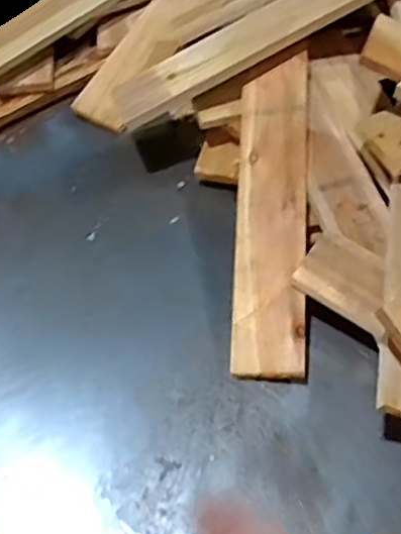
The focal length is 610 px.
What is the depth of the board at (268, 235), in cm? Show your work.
Edge pixels: (271, 70), (268, 379)
Physical size ≈ 35.2 cm
Apparent size = sqrt((271 - 268)^2 + (379 - 70)^2) = 309 px
Depth = focal length * physical size / apparent size = 610 * 35.2 / 309 = 69.5 cm
